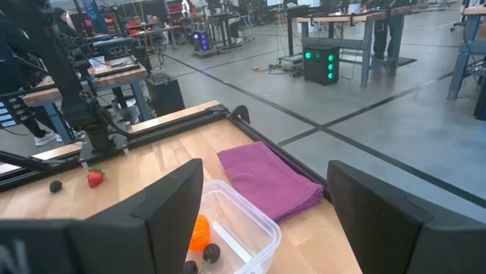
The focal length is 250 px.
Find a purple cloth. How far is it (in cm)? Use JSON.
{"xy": [279, 190], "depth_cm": 44.3}
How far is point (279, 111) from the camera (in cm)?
284.9
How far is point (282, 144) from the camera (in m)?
2.235
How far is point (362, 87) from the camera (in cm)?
311.9
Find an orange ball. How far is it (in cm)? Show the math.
Position in the image: (201, 233)
Edge pixels: (197, 250), (206, 218)
Apparent span = sqrt((206 - 197)^2 + (250 - 218)^2) = 33 px
Physical span ≈ 4.6 cm
Depth = focal length * physical span / apparent span = 250 * 4.6 / 33 = 34.8 cm
